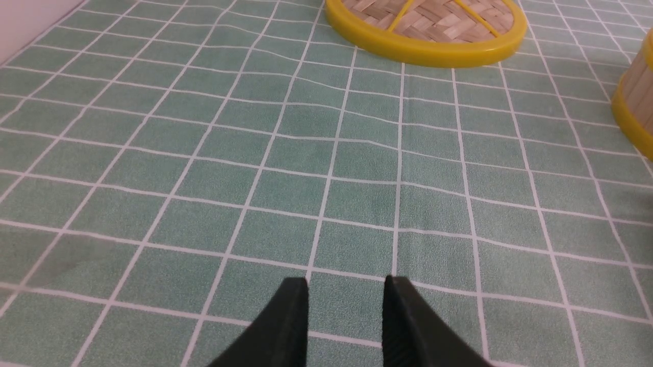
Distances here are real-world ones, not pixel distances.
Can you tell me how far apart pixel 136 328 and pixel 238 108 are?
0.657ft

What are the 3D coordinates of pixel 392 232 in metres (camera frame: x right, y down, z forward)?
(0.039, 0.027, 0.290)

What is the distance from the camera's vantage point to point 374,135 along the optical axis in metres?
0.368

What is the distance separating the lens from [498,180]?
0.341m

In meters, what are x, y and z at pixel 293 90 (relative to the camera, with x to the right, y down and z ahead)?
(-0.032, -0.087, 0.404)

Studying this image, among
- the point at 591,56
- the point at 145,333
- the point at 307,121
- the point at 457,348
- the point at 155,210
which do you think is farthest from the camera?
the point at 591,56

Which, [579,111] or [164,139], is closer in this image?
[164,139]

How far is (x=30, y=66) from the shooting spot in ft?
1.273

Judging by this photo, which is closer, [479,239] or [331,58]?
[479,239]

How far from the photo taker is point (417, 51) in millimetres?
447

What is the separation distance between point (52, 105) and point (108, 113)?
0.141 feet

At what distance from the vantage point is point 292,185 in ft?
1.029

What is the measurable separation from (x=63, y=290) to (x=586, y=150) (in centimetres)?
38.7

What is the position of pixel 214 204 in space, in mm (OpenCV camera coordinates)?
(-74, 9, 293)

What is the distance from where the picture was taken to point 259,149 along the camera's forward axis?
33.9 cm

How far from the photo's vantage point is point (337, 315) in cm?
24.2

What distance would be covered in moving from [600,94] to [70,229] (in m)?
0.475

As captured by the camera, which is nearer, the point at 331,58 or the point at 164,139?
the point at 164,139

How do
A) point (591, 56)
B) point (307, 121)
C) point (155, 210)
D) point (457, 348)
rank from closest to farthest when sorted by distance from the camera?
point (457, 348) → point (155, 210) → point (307, 121) → point (591, 56)

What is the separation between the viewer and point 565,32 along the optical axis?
0.568m

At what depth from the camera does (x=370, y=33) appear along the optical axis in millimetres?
456

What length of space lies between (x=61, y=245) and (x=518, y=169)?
0.311 metres

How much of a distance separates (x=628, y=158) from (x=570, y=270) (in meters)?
0.157
